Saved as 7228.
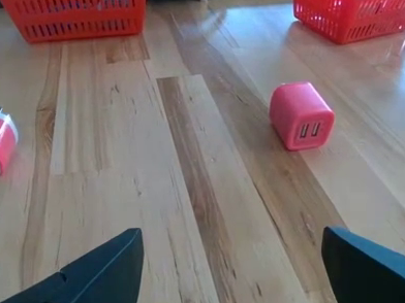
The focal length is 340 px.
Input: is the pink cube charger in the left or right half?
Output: right
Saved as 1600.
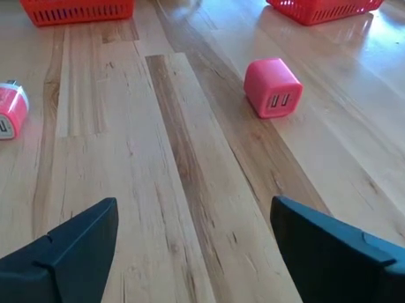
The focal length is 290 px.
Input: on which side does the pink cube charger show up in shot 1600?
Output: right
